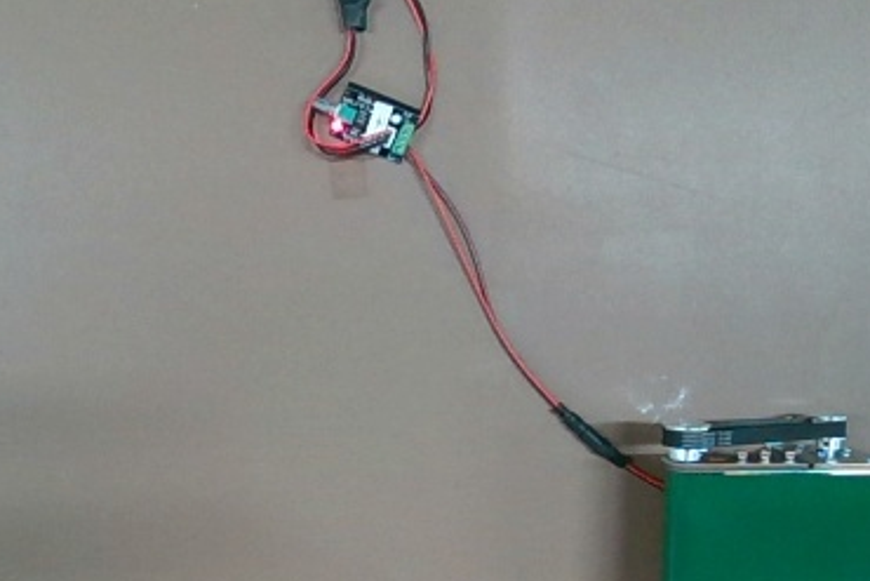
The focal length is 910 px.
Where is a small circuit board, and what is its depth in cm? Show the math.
Pixel: (367, 111)
Opposite edges: (337, 106), (410, 138)
Apparent span = √((410 - 337)² + (138 - 106)²) = 80 px
Actual span ≈ 5.0 cm
Depth = focal length × actual span / apparent span = 910 × 5.0 / 80 = 56.9 cm
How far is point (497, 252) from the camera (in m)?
0.58
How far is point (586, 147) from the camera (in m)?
0.58
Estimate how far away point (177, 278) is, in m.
0.59
